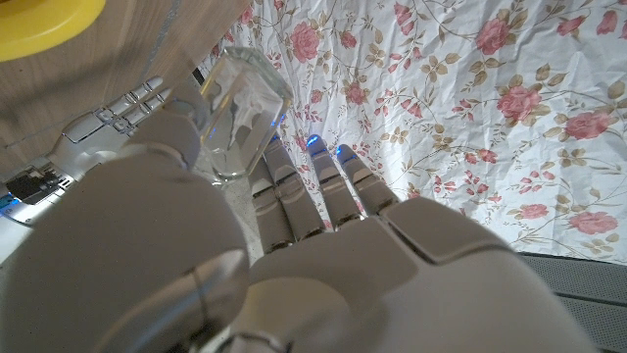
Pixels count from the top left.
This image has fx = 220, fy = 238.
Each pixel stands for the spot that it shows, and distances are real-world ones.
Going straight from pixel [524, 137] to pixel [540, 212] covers twenty centimetres.
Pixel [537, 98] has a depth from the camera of thirty-seven centimetres.
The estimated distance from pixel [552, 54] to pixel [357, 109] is thirty-five centimetres.
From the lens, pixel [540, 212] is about forty-nine centimetres away.
